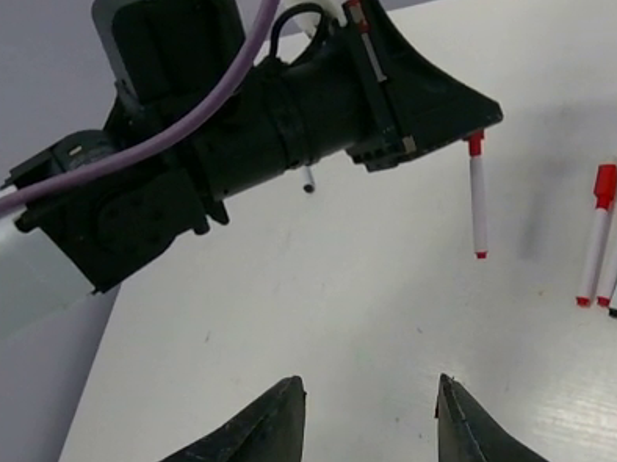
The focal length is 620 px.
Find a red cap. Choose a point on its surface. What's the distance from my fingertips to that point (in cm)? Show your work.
Where the fingertips would meet: pixel (367, 394), depth ≈ 14.9 cm
Red cap: pixel (608, 173), depth ≈ 44.7 cm
Ahead = object depth - fingertip depth = 44.7 - 14.9 = 29.8 cm
Right of the fingertips ≈ 16.4 cm
Down from the fingertips ≈ -12.4 cm
Distance = √(ahead² + right² + down²) = √(29.8² + 16.4² + (-12.4)²) = 36.2 cm
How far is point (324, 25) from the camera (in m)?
0.35
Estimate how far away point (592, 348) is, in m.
0.43
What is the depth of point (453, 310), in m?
0.50
